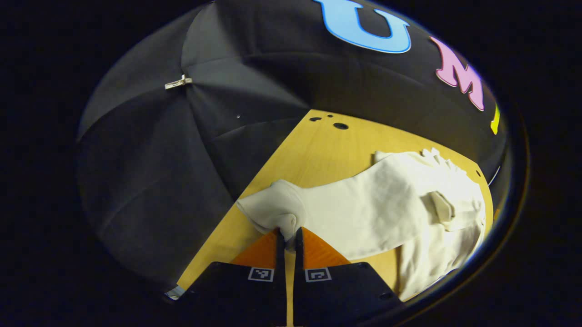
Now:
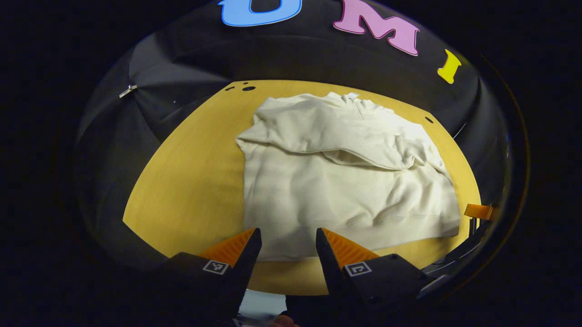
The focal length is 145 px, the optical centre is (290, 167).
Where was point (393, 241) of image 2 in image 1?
out of view
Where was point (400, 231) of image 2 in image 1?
out of view
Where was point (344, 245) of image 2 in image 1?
on the gripper
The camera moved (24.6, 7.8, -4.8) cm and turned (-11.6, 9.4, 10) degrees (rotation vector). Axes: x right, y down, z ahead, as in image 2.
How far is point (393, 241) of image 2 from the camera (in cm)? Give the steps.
Match in image 1: out of view, so can't triangulate
Depth ≈ 14.1 cm
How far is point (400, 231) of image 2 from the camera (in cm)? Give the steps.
Match in image 1: out of view, so can't triangulate
Depth ≈ 14.8 cm
